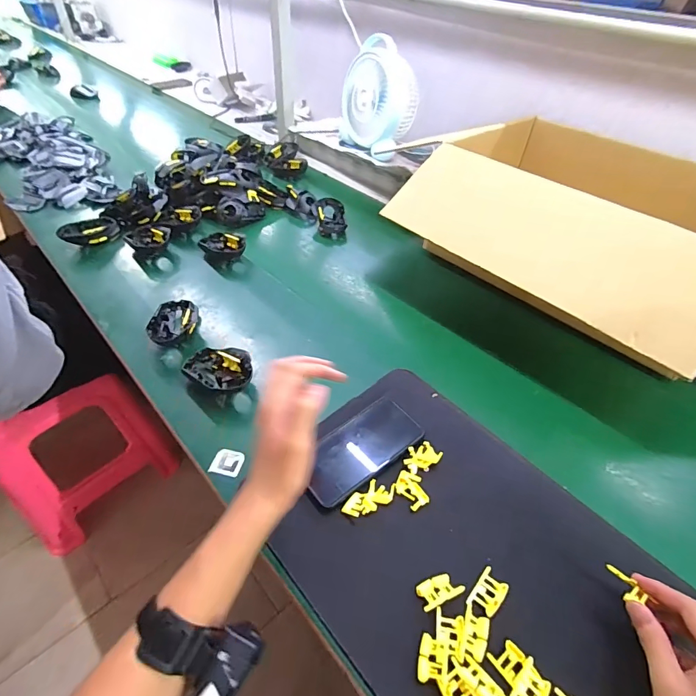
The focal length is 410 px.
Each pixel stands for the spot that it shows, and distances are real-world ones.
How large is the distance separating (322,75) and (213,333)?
4.097ft

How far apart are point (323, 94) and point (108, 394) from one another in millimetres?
1268

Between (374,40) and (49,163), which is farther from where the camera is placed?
(49,163)

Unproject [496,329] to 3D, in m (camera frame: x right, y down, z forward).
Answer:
(0.360, -0.045, 0.989)

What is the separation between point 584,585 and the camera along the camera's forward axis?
0.404m

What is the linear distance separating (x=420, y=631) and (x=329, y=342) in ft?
1.418

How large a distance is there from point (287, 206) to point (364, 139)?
0.985ft

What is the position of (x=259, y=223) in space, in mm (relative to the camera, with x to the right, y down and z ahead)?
(-215, -304, 995)

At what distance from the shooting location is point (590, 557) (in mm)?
422

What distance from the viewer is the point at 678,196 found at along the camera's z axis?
79.6cm

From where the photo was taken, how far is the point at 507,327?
969mm

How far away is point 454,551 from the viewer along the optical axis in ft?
1.445

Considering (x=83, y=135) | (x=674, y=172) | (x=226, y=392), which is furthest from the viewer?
(x=83, y=135)

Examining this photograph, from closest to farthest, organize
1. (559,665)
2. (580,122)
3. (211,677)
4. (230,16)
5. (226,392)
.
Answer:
(211,677) < (559,665) < (226,392) < (580,122) < (230,16)

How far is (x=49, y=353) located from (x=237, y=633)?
736 millimetres

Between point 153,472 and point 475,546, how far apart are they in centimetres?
106.6

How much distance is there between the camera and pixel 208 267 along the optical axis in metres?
0.821

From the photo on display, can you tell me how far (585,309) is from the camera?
22.14 inches

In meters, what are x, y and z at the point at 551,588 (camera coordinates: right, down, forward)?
(0.205, 0.242, 0.410)

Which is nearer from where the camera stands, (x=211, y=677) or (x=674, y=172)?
(x=211, y=677)

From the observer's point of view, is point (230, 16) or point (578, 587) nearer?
point (578, 587)

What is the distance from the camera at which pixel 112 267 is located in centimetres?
83.6

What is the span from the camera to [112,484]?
115.6cm
